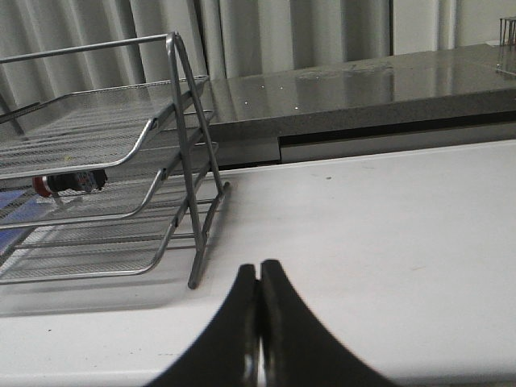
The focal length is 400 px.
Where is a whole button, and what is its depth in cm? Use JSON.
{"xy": [71, 182], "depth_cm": 47.9}
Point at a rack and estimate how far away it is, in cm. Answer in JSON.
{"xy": [122, 162], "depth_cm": 38.3}
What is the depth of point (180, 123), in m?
0.46
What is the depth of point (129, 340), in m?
0.39
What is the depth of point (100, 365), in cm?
36.8
